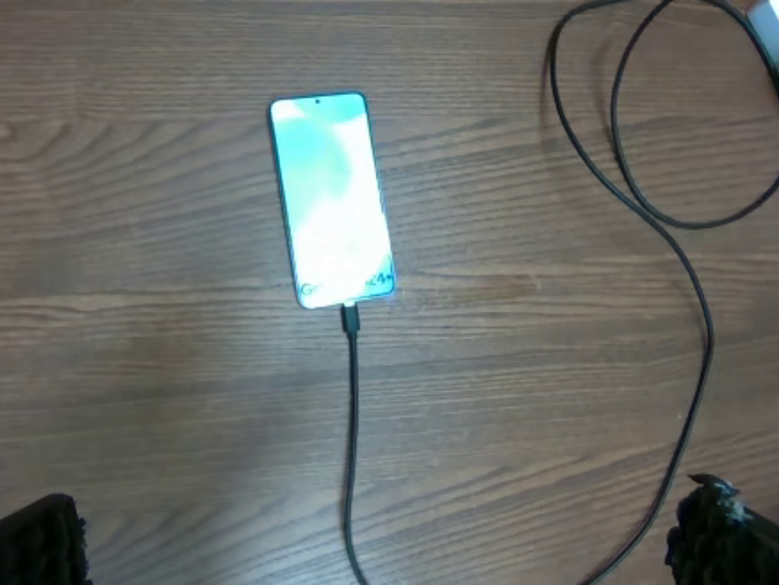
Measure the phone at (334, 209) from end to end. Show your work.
Real size ≈ 15.6 cm
Edges: (317, 97), (348, 301)
Apparent size = √((348 - 317)² + (301 - 97)²) = 206 px
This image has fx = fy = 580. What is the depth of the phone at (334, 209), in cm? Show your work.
Depth = focal length × real size / apparent size = 580 × 15.6 / 206 = 43.9 cm
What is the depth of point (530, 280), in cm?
47.8
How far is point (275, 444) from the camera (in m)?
0.44
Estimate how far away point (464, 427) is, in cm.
46.7
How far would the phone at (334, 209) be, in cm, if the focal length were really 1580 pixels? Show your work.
Depth = focal length × real size / apparent size = 1580 × 15.6 / 206 = 119.7 cm
